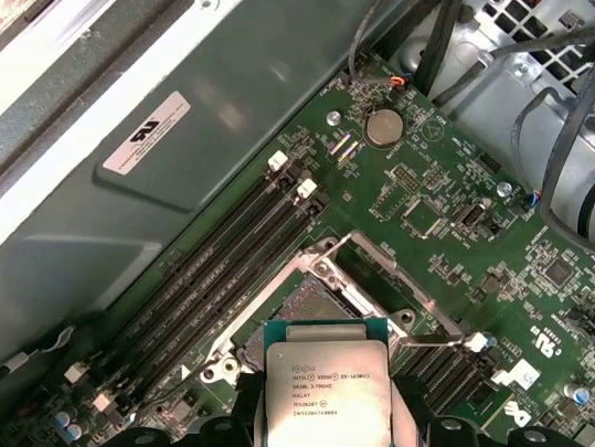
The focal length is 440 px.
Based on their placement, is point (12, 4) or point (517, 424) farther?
point (12, 4)

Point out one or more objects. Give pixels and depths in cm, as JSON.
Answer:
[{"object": "cpu cover", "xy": [391, 272], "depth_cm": 23.4}, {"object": "grey case wall", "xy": [171, 170], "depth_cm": 16.7}]

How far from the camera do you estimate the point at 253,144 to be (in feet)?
0.751

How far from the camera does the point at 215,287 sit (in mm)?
234

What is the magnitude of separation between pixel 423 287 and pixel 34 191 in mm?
193

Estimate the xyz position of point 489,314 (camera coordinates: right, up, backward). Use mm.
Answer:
(103, -49, -233)

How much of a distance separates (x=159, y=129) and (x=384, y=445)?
124 mm

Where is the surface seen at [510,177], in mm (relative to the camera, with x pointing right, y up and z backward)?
(117, 25, -237)

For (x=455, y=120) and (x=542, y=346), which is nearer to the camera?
(x=542, y=346)

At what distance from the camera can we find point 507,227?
235 millimetres

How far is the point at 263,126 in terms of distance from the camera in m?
0.219

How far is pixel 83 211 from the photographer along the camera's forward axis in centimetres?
13.5

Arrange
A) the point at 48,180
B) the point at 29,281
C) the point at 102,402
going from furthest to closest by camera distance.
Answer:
the point at 102,402
the point at 29,281
the point at 48,180

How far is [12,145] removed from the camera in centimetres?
8.9

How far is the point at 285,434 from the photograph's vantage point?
143mm

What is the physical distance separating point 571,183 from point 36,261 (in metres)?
0.267

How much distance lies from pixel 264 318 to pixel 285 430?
0.306ft

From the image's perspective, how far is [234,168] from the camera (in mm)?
233
